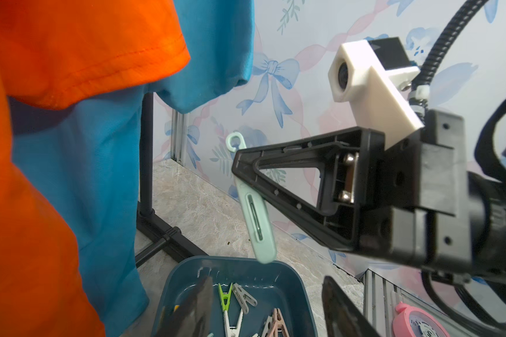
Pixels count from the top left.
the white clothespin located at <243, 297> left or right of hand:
left
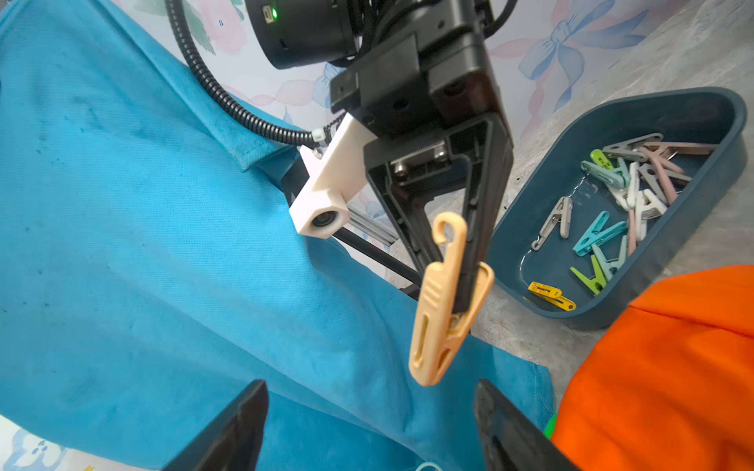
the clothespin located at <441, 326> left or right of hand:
right
